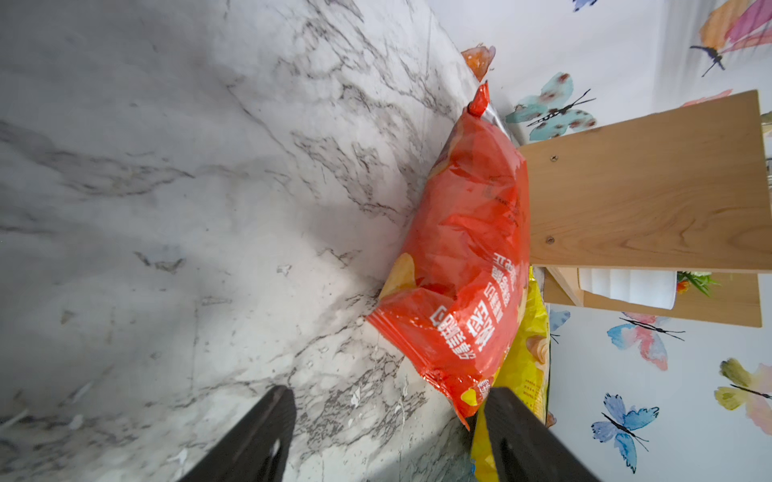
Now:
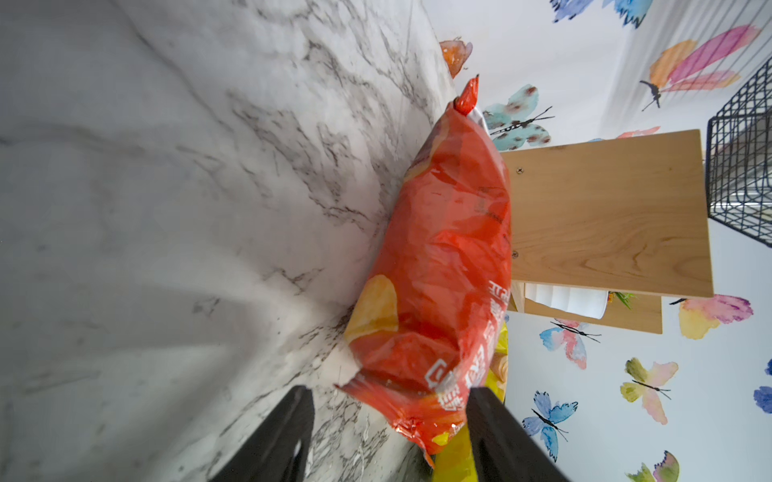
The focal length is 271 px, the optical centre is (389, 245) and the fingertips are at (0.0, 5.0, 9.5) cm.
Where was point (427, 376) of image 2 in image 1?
[432, 317]
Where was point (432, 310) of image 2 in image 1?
[439, 273]
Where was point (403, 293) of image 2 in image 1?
[419, 263]
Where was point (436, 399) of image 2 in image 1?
[444, 339]
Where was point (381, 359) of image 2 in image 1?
[397, 302]
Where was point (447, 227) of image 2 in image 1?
[457, 211]
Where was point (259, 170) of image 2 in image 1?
[312, 180]
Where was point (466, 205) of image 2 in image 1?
[475, 192]
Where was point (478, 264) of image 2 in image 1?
[484, 239]
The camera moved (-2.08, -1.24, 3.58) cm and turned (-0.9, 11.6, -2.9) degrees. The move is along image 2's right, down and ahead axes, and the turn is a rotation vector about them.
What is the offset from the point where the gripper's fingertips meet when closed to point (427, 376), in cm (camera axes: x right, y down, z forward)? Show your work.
Same point in image 1: (432, 317)
Lens distortion: small
Corrected for the turn = (432, 317) rotated by (0.9, -11.6, 2.9) degrees = (373, 312)
Shift in y = 312 − 376 = -64 px
Pixels from centre = 312 − 245 = 67 px
Depth = (focal length × move down − pixels from centre × move ahead) / shift = (271 × (-1.24) − 67 × 3.58) / (-64) = (-336.04 − 239.86) / (-64) = -575.9 / (-64) = 9.0 cm
Right of the camera ≈ 1.3 cm
Down from the camera ≈ 4.1 cm
Offset = (right, down, depth) − fingertips = (1.3, 4.1, 9.0) − (0.0, 5.0, 9.5) = (1.3, -0.9, -0.5) cm
Would the fingertips close on that exact spot? maybe
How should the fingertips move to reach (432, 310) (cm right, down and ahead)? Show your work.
Same point in image 1: (439, 273)
Lens distortion: small
Corrected for the turn = (439, 273) rotated by (0.9, -11.6, 2.9) degrees = (382, 269)
Shift in x = 382 − 432 = -50 px
Pixels from centre = 382 − 389 = -7 px
Depth = (focal length × move right − pixels from centre × move ahead) / shift = (271 × (-2.08) − (-7) × 3.58) / (-50) = (-563.68 − (-25.06)) / (-50) = -538.62 / (-50) = 10.8 cm
Right of the camera ≈ 1.7 cm
Down from the camera ≈ 2.4 cm
Offset = (right, down, depth) − fingertips = (1.7, 2.4, 10.8) − (0.0, 5.0, 9.5) = (1.7, -2.6, 1.3) cm
Would the fingertips close on that exact spot? no
